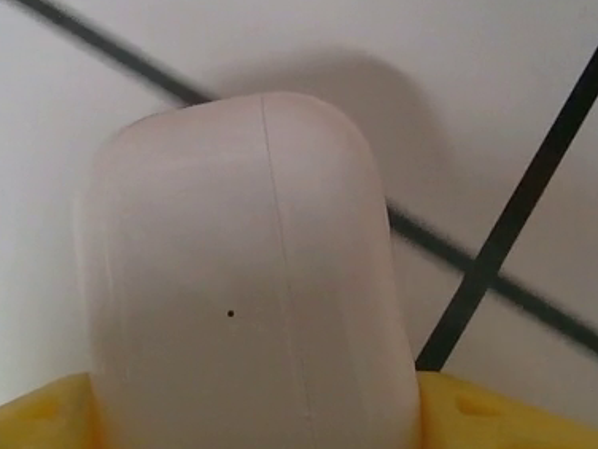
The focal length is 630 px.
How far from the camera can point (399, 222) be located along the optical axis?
10.0cm

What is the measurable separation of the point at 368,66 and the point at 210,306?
48mm

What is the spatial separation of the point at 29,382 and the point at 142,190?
0.04 metres

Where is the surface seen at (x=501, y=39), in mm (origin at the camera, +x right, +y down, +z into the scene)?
(33, -30, 103)

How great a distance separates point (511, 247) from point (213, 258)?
48 millimetres

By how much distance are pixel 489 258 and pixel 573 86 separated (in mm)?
31

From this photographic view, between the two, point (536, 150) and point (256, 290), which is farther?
point (536, 150)

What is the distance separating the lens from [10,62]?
101mm

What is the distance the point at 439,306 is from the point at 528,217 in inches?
0.78

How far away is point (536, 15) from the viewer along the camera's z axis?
0.340 ft

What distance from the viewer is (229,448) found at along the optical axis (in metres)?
0.08

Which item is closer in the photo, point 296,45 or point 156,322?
point 156,322

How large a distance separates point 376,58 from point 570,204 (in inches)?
1.49

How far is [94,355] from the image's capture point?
81 millimetres

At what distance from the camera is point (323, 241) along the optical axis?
8.0 centimetres

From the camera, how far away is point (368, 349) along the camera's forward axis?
8.0 cm

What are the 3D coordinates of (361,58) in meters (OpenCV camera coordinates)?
(0.010, -0.027, 0.102)

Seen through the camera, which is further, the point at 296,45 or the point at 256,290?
the point at 296,45

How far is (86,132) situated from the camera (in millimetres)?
100

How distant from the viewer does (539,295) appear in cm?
10.0

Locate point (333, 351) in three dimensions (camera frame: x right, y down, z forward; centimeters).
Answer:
(0.4, 1.5, 7.9)
